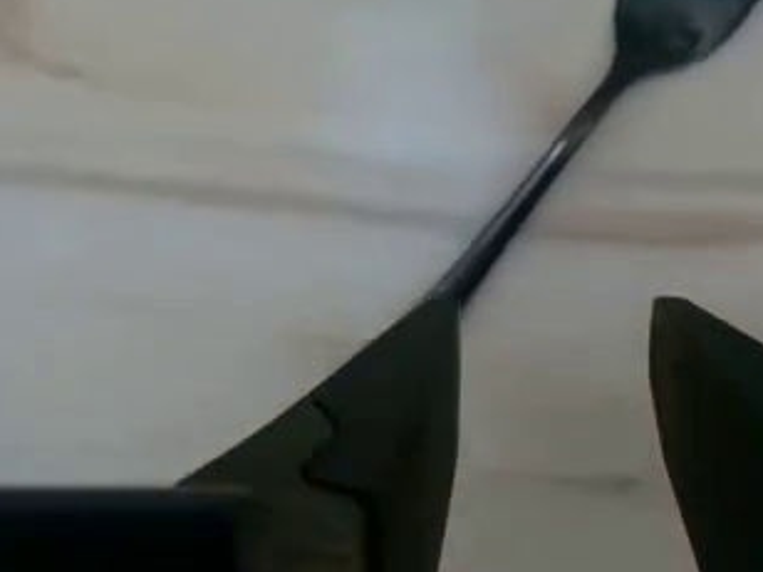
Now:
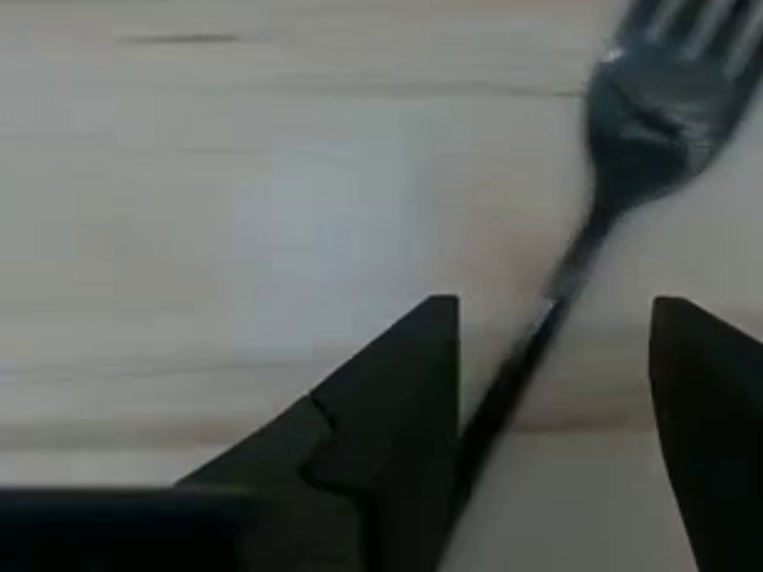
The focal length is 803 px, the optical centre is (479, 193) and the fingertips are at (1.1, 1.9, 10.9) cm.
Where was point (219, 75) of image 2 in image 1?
out of view
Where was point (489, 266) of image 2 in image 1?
[520, 114]
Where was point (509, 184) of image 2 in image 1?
[546, 50]
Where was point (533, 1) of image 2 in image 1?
out of view
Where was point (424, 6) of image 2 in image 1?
out of view
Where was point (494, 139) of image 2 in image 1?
[539, 13]
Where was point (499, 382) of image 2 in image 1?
[514, 202]
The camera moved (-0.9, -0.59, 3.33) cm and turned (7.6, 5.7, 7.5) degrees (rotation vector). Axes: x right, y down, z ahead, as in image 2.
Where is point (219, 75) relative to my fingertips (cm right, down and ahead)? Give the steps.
Match in image 1: out of view, so can't triangulate
Depth by eye ≈ 12.3 cm
Right of the camera = (x - centre x) * depth / focal length = (219 - 479) * 12.3 / 803 = -4.0 cm
Down from the camera = (y - centre y) * depth / focal length = (75 - 193) * 12.3 / 803 = -1.8 cm
From the fingertips = (right, down, depth) - fingertips = (-4.0, -1.8, 12.3) - (1.1, 1.9, 10.9) = (-5.1, -3.7, 1.4) cm
Between the fingers? no
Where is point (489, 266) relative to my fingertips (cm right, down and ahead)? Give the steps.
Match in image 1: (520, 114)
Lens distortion: small
Without the rotation = (520, 114) rotated by (-7.6, -5.7, -7.5) degrees = (436, 221)
Parallax in x = 436 - 489 = -53 px
Pixels from centre = 436 - 479 = -43 px
Depth = (focal length * move right - pixels from centre * move ahead) / parallax = (803 * (-0.9) - (-43) * 3.33) / (-53) = (-722.7 - (-143.19)) / (-53) = -579.51 / (-53) = 10.9 cm
Right of the camera = (x - centre x) * depth / focal length = (489 - 479) * 10.9 / 803 = 0.1 cm
Down from the camera = (y - centre y) * depth / focal length = (266 - 193) * 10.9 / 803 = 1.0 cm
From the fingertips = (right, down, depth) - fingertips = (0.1, 1.0, 10.9) - (1.1, 1.9, 10.9) = (-1.0, -0.9, 0.0) cm
Between the fingers? yes
